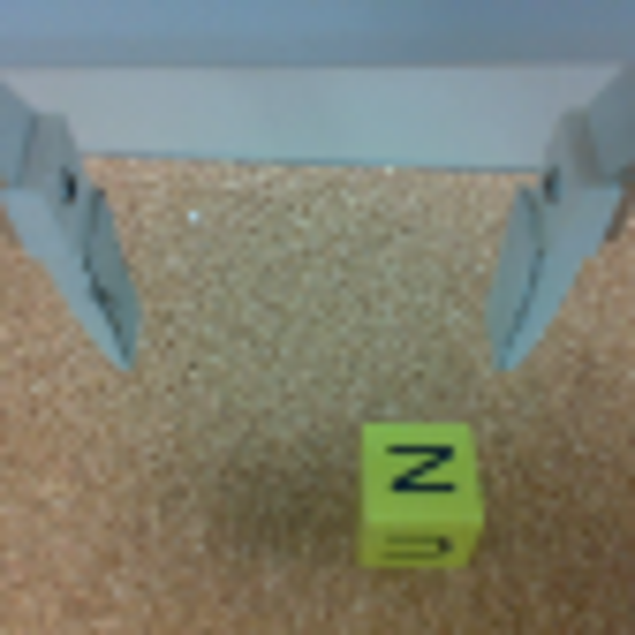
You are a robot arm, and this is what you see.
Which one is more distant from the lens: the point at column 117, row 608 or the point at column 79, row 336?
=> the point at column 79, row 336
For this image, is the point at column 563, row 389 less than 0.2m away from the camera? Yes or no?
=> no
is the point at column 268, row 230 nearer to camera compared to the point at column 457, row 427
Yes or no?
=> no
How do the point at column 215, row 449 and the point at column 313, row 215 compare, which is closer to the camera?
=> the point at column 215, row 449
